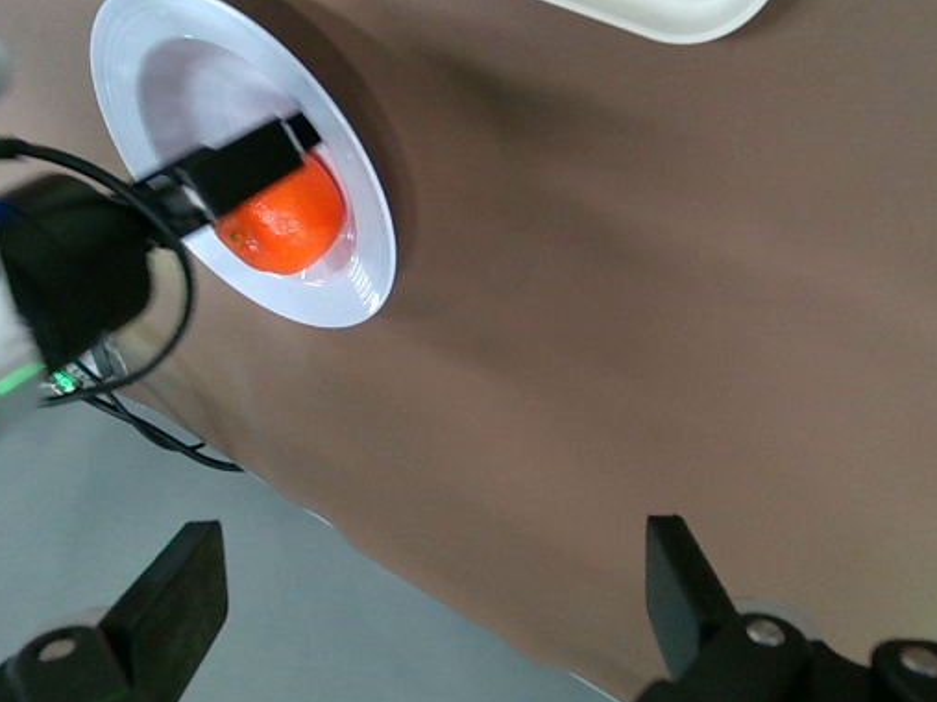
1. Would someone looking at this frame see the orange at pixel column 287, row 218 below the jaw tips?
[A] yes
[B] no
[B]
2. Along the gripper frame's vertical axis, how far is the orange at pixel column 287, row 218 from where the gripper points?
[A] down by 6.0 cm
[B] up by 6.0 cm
[B]
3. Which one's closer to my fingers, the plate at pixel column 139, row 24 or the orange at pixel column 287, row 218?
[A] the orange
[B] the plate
[A]
